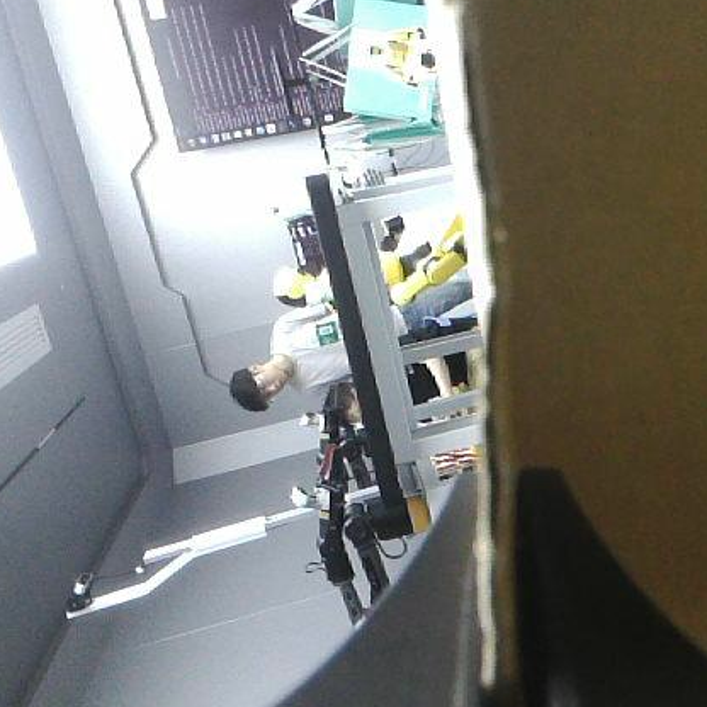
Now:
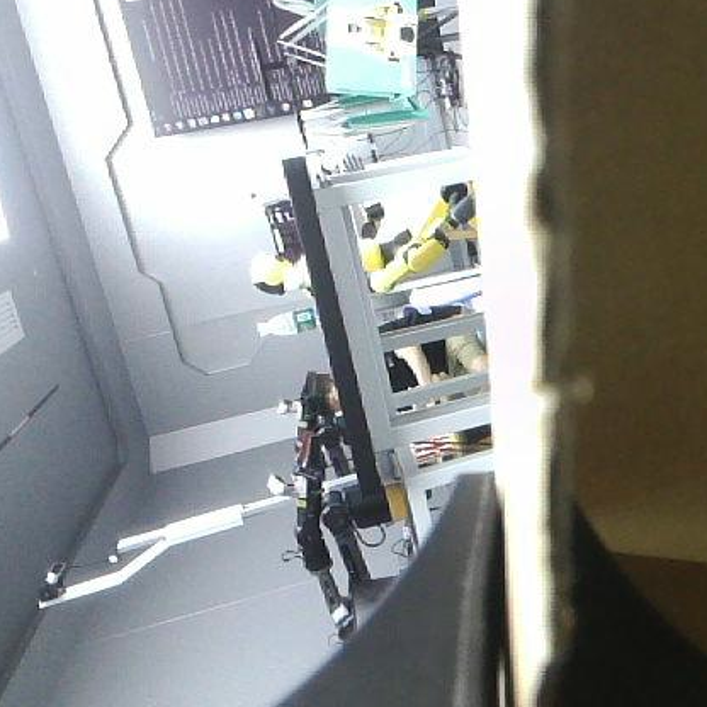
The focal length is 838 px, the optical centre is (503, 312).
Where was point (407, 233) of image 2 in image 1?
[426, 246]
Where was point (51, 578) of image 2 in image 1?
[79, 589]
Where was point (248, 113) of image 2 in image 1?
[271, 128]
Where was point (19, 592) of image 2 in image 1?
[45, 603]
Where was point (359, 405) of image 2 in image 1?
[380, 417]
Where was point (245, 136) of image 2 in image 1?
[268, 151]
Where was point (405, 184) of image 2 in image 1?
[424, 200]
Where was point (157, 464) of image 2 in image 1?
[181, 476]
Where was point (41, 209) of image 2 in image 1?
[68, 225]
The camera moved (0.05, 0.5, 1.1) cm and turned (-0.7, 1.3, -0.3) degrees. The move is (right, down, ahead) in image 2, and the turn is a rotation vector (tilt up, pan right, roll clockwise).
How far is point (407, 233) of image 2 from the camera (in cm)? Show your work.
In image 1: (426, 246)
Lens distortion: small
Corrected for the turn = (426, 246) rotated by (0.7, -1.3, 0.3) degrees = (407, 235)
Shift in y = 235 - 233 = 2 px, too small to triangulate
Depth by eye ≈ 341.6 cm
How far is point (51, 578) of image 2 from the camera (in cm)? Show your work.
In image 1: (79, 589)
Lens distortion: small
Corrected for the turn = (79, 589) rotated by (0.7, -1.3, 0.3) degrees = (55, 579)
Shift in x = 55 - 51 = 4 px, too small to triangulate
Depth by eye ≈ 212.3 cm
